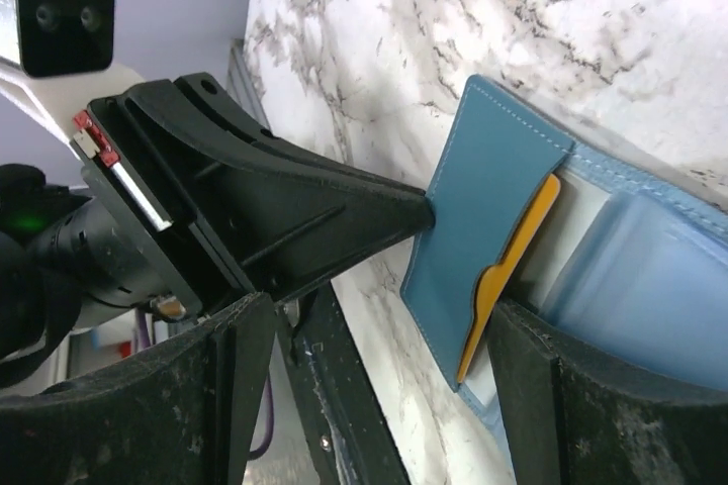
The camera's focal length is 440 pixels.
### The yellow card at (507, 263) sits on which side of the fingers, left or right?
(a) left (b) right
b

